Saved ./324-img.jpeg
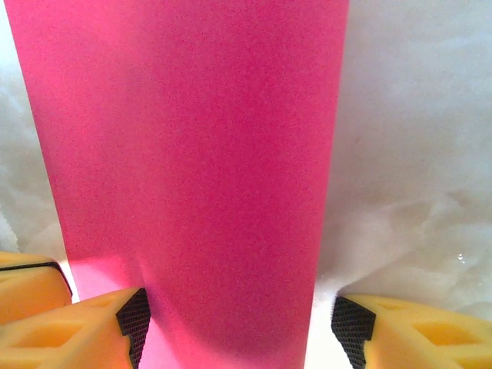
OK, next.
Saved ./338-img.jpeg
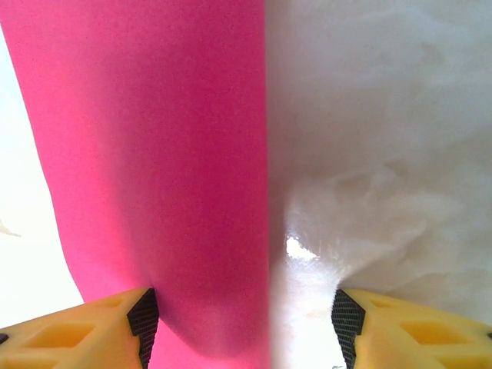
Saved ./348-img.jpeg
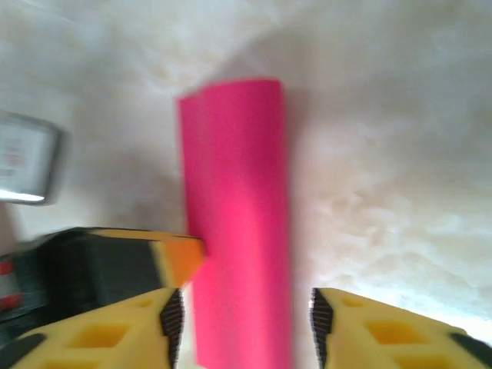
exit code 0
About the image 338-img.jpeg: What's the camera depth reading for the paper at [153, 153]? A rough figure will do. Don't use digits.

three inches

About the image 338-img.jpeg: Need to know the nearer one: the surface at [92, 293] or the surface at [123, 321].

the surface at [123, 321]

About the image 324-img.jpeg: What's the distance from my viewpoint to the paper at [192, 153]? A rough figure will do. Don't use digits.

three inches

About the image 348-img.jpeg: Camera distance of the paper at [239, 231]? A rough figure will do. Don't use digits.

six inches

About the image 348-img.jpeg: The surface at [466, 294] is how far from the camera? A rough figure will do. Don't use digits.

five inches

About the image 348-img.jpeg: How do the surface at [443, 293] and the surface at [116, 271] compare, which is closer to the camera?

the surface at [443, 293]

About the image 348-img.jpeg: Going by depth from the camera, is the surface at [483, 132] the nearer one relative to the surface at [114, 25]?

yes

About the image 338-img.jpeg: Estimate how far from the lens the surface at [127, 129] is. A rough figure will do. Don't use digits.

three inches

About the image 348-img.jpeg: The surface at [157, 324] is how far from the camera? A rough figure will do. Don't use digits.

three inches

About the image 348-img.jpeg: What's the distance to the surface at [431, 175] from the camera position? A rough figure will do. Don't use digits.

five inches

